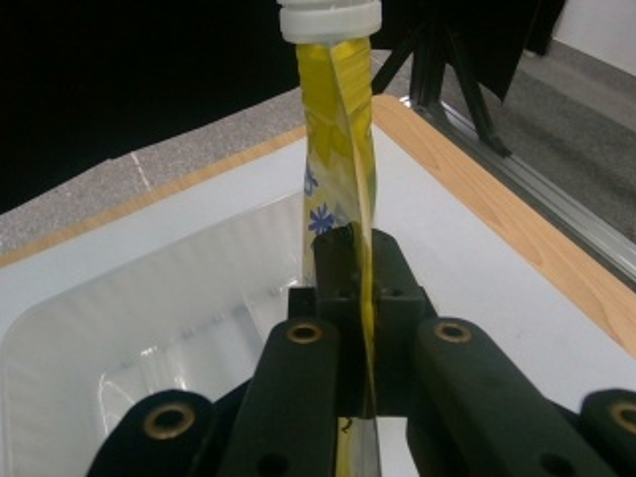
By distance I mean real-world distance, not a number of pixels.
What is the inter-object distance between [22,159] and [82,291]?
1.088 metres

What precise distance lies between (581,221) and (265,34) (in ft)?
3.340

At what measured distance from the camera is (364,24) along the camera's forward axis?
0.086 meters

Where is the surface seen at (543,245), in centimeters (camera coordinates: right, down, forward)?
(20.4, 0.6, 39.2)

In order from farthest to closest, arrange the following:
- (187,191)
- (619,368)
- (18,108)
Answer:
(18,108) → (187,191) → (619,368)

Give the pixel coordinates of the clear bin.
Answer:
[161, 328]

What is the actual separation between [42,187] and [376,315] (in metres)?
1.397

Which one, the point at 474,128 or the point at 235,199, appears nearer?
the point at 235,199

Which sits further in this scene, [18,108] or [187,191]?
[18,108]

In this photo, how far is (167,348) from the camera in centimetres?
33.7

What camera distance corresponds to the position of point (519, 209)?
0.420 meters

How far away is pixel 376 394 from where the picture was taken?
8.1cm

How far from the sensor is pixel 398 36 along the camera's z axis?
1.413 meters

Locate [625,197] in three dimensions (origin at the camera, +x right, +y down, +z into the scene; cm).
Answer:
(85.0, -11.3, 119.7)

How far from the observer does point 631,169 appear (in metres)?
1.258

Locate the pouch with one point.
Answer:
[340, 179]

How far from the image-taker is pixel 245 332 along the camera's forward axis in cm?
34.2

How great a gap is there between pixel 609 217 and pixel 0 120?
1571 mm

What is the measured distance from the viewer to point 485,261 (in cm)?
36.5
